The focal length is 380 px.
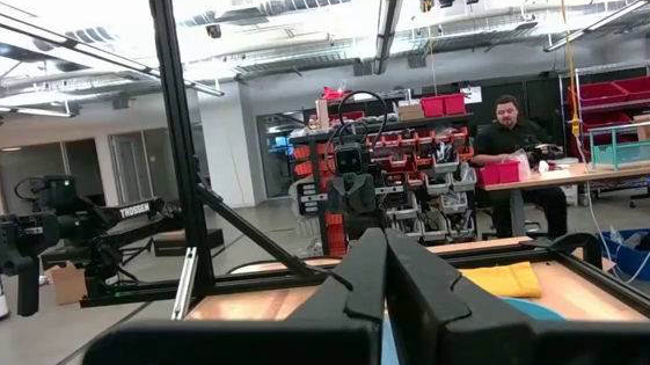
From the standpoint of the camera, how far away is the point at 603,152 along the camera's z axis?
89.11 inches

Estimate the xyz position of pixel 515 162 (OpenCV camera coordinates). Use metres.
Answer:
(1.178, -0.122, 2.248)

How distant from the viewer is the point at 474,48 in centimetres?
475.3

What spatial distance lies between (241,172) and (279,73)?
4.831 feet

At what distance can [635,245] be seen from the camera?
2.528m

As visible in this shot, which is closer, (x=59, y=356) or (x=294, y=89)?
(x=59, y=356)

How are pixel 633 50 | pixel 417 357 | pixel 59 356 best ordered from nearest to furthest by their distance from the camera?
pixel 417 357, pixel 59 356, pixel 633 50

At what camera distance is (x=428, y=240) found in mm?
2290

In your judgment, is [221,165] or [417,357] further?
[221,165]

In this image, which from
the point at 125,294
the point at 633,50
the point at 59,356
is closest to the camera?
the point at 125,294

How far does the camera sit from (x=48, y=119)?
5.256 meters

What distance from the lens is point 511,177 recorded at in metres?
2.250

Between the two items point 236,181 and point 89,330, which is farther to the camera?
point 236,181

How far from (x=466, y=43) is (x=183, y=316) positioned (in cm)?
494.0

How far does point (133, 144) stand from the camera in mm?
5361

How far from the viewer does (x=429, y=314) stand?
6.1 cm

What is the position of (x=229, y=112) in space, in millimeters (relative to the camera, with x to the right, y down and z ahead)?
(-1325, -977, 5314)

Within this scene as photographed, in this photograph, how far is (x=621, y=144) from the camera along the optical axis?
222.6 centimetres

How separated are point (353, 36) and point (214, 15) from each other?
1.671 metres

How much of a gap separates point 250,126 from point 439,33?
9.195ft

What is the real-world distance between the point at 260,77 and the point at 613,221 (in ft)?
14.633

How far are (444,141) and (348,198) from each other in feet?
6.158

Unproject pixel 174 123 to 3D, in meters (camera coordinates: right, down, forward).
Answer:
(-0.310, -0.122, 0.788)
